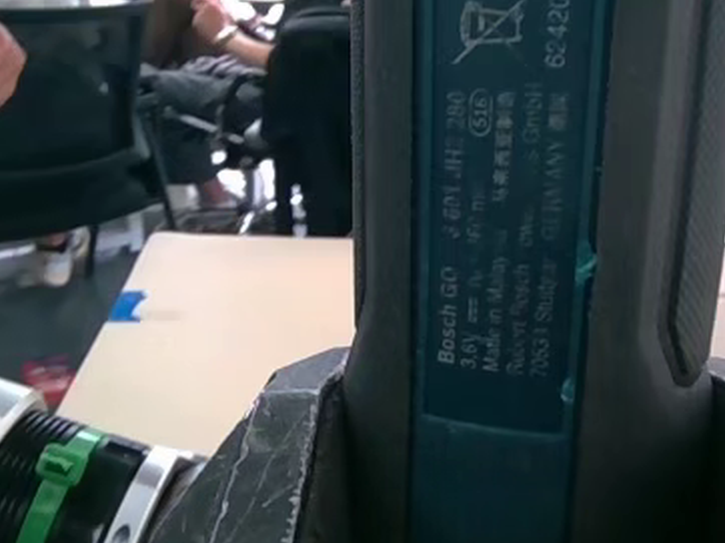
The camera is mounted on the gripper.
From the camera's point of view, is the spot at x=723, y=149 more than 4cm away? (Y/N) Y
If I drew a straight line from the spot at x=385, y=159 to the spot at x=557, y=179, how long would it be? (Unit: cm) Approximately 1.4cm.
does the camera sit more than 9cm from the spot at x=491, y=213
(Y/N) N
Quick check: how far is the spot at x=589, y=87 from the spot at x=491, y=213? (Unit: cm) Close to 1.2cm.
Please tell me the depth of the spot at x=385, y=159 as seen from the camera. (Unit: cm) About 6.5cm.
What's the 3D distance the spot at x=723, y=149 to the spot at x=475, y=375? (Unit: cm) Best guess: 2.8cm.
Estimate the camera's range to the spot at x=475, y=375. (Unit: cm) Close to 6.8cm.
